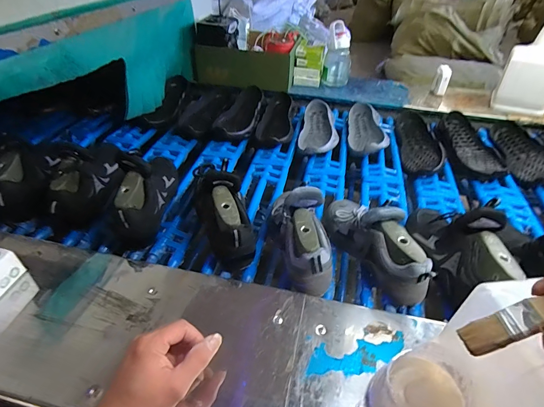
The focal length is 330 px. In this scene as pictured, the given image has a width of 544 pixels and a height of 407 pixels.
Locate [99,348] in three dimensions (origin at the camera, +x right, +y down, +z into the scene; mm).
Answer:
(-230, 194, 442)

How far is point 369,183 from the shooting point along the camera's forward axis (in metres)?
0.80

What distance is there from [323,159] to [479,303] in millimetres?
580

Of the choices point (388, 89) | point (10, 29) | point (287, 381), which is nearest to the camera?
point (287, 381)

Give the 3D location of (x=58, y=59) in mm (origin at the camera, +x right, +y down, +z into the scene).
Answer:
(-398, -269, 619)

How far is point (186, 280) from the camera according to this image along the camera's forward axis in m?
0.53

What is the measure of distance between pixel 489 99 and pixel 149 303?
1.22 metres

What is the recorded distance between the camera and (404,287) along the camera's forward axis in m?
0.51

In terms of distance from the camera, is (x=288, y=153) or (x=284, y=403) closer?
(x=284, y=403)

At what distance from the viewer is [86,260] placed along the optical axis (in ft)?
1.82

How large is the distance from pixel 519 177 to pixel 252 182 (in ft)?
2.23

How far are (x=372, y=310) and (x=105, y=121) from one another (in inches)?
36.03

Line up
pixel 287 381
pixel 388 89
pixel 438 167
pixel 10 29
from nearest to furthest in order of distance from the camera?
1. pixel 287 381
2. pixel 10 29
3. pixel 438 167
4. pixel 388 89

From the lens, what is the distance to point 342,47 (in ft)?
3.64

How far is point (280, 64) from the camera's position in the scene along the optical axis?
3.541ft

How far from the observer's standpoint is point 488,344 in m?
0.27

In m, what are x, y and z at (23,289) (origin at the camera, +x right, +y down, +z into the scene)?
(-0.398, 0.138, 0.531)

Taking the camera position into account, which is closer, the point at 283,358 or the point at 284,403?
the point at 284,403

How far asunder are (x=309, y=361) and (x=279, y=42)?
3.291ft

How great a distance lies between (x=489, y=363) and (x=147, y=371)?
348 mm

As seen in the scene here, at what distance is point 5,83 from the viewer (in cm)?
53.3

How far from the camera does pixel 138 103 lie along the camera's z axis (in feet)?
2.96
